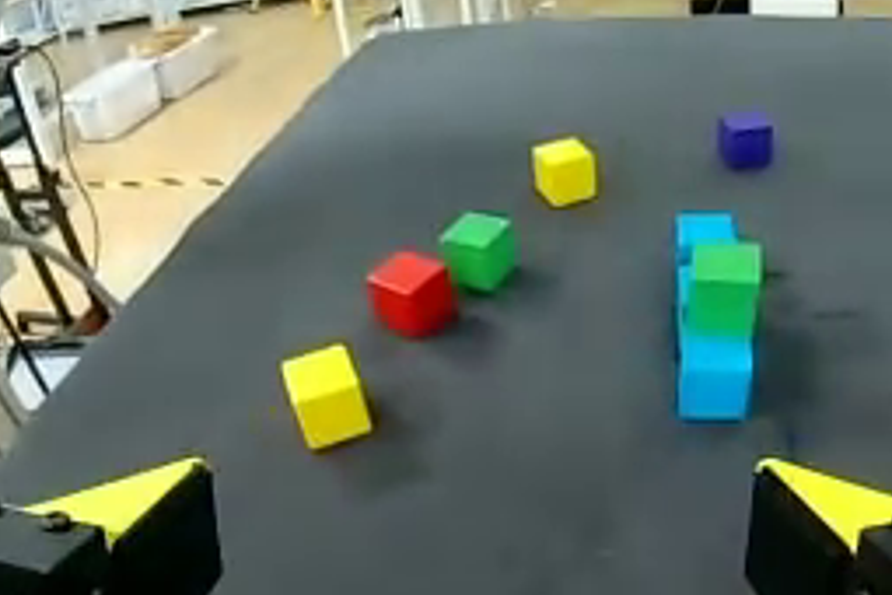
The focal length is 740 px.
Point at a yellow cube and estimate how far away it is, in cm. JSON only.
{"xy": [320, 379], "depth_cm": 30.9}
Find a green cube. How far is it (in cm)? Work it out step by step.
Location: (722, 271)
Opposite edges: (717, 334), (729, 247)
Apparent span = sqrt((729 - 717)**2 + (334 - 247)**2) = 88 px
Actual span ~ 3.7 cm
Distance from the camera = focal length * actual span / apparent span = 740 * 3.7 / 88 = 31.1 cm
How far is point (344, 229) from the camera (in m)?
0.479
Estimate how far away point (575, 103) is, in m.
0.620
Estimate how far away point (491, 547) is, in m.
0.262
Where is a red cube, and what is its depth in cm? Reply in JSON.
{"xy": [411, 292], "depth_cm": 36.3}
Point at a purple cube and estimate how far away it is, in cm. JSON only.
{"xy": [746, 134], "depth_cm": 48.1}
